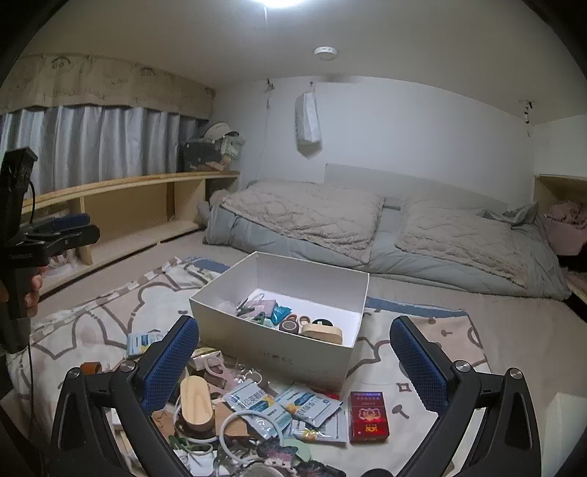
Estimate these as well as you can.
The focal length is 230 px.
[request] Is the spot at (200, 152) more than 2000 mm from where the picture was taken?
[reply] No.
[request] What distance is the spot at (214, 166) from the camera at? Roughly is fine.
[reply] 1191 mm.
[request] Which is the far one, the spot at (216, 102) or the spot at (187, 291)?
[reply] The spot at (216, 102).
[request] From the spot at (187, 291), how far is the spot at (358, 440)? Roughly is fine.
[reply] 564 mm.
